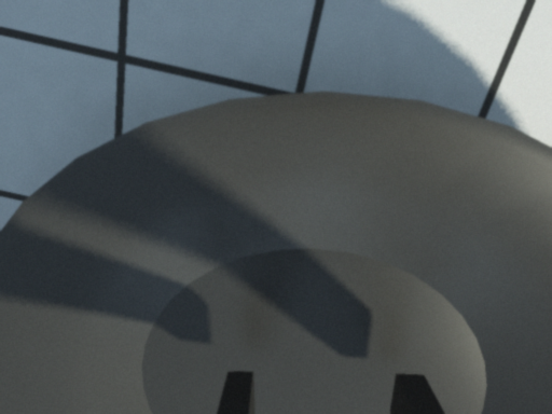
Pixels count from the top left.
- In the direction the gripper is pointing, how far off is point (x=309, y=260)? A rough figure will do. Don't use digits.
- One centimetre.
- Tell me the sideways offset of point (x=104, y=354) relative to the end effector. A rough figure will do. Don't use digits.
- Left: six centimetres.
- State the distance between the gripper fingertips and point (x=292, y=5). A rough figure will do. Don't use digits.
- Nine centimetres.
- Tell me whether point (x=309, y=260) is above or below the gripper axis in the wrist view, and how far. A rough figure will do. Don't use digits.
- Up: three centimetres.
